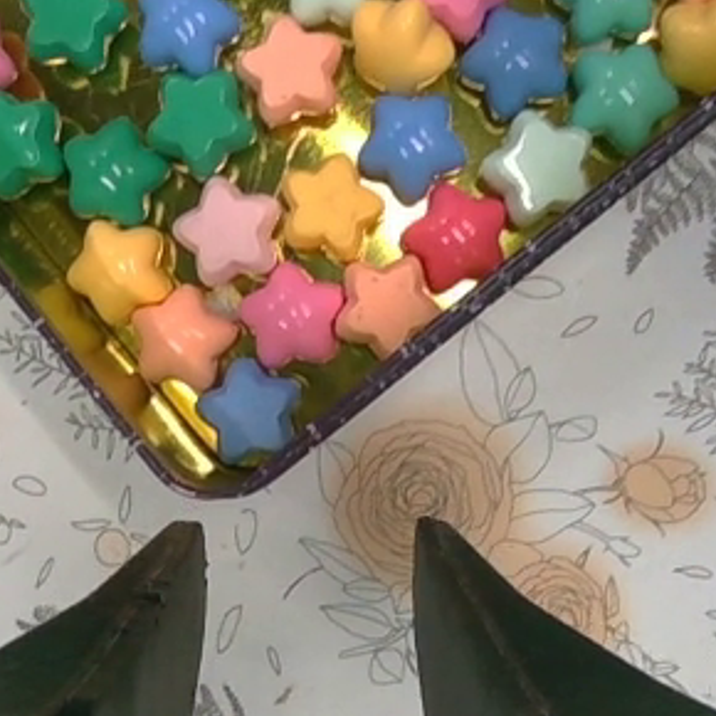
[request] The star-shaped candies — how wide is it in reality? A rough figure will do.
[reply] 2cm
